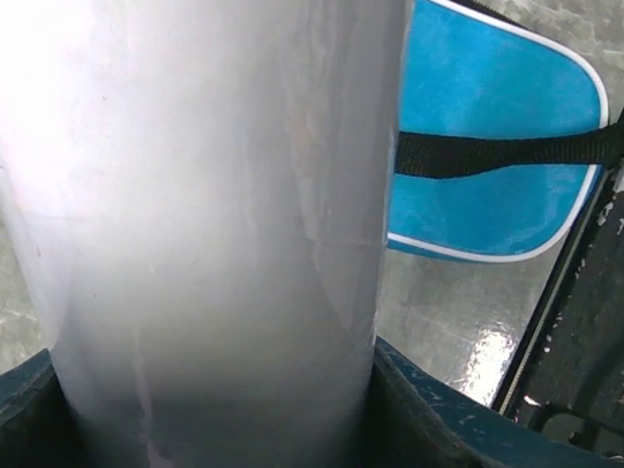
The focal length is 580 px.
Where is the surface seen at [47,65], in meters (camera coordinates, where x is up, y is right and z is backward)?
(0.018, -0.028, -0.059)

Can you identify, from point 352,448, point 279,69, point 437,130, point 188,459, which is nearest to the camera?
point 279,69

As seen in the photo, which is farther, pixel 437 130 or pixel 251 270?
pixel 437 130

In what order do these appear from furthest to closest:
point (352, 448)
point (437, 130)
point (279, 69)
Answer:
point (437, 130) → point (352, 448) → point (279, 69)

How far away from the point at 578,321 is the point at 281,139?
254 millimetres

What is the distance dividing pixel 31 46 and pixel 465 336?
10.11 inches

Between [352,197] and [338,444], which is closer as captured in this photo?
[352,197]

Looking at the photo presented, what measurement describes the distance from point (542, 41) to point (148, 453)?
0.822ft

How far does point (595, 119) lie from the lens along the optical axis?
264 millimetres

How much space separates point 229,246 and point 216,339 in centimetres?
1.4

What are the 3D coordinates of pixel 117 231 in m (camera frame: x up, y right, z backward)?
(0.000, -0.023, -0.068)

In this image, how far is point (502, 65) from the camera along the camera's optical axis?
27.1 centimetres

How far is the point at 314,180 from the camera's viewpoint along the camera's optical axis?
0.07 metres

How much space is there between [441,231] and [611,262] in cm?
8.2

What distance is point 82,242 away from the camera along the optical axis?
70 mm

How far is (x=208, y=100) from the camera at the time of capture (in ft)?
0.20

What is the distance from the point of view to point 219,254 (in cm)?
7.0

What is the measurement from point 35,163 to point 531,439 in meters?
0.07

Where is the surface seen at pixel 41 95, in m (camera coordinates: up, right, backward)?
(0.015, -0.029, -0.061)

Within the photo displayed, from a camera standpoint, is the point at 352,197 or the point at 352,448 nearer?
the point at 352,197

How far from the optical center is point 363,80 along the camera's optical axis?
7.0 cm

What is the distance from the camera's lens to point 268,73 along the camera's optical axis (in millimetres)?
62

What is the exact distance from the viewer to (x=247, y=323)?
0.08 metres
